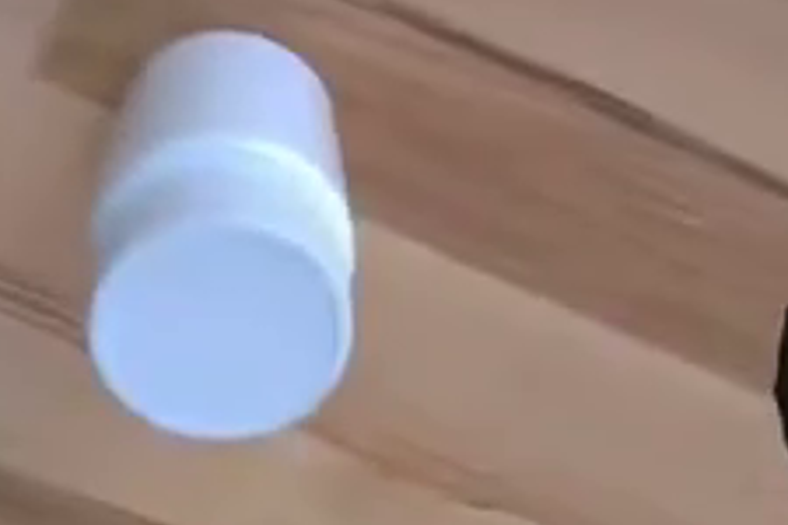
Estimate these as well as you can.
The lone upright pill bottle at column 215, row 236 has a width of 0.037 metres.
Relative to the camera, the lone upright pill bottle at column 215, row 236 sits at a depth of 0.148 metres.
